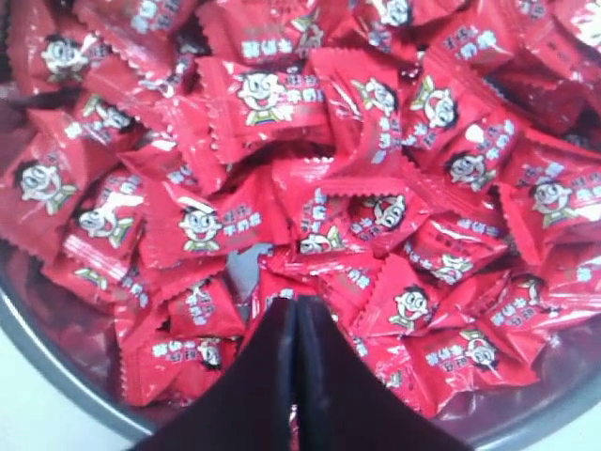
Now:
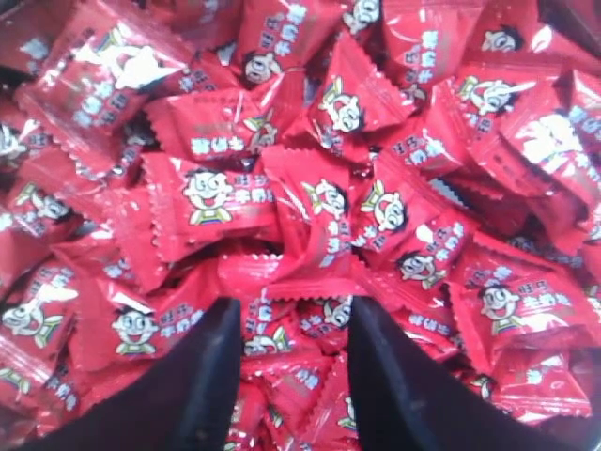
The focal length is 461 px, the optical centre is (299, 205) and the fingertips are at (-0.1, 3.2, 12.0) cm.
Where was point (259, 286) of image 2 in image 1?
[312, 187]
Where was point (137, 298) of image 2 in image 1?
[200, 199]
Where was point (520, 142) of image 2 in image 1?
[576, 26]
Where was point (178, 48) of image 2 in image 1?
out of view
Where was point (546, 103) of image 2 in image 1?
out of view
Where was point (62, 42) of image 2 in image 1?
out of view
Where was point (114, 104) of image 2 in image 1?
[168, 7]
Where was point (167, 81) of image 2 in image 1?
out of view
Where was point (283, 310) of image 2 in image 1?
[336, 209]
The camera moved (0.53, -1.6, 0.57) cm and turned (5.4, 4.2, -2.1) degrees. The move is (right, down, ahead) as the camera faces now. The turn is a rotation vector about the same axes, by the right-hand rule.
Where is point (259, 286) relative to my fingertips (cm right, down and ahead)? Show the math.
In image 1: (312, 187)
Lens distortion: small
Corrected for the turn = (312, 187) rotated by (-5.4, -4.2, 2.1) degrees = (278, 230)
Shift in y = 230 - 286 = -56 px
Pixels from centre = 230 - 205 = 25 px
Depth = (focal length * move down - pixels from centre * move ahead) / shift = (461 * (-1.6) - 25 * 0.57) / (-56) = (-737.6 - 14.25) / (-56) = -751.85 / (-56) = 13.4 cm
Right of the camera = (x - centre x) * depth / focal length = (259 - 299) * 13.4 / 461 = -1.2 cm
Down from the camera = (y - centre y) * depth / focal length = (286 - 205) * 13.4 / 461 = 2.4 cm
From the fingertips = (right, down, depth) - fingertips = (-1.2, 2.4, 13.4) - (-0.1, 3.2, 12.0) = (-1.1, -0.8, 1.4) cm
Is that point where the fingertips would close? no
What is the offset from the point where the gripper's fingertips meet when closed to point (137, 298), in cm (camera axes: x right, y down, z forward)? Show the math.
In image 1: (200, 199)
Lens distortion: small
Corrected for the turn = (200, 199) rotated by (-5.4, -4.2, 2.1) degrees = (163, 238)
Shift in y = 238 - 298 = -60 px
Pixels from centre = 238 - 205 = 33 px
Depth = (focal length * move down - pixels from centre * move ahead) / shift = (461 * (-1.6) - 33 * 0.57) / (-60) = (-737.6 - 18.81) / (-60) = -756.41 / (-60) = 12.6 cm
Right of the camera = (x - centre x) * depth / focal length = (137 - 299) * 12.6 / 461 = -4.4 cm
Down from the camera = (y - centre y) * depth / focal length = (298 - 205) * 12.6 / 461 = 2.5 cm
From the fingertips = (right, down, depth) - fingertips = (-4.4, 2.5, 12.6) - (-0.1, 3.2, 12.0) = (-4.3, -0.7, 0.6) cm
Is that point where the fingertips would close? maybe
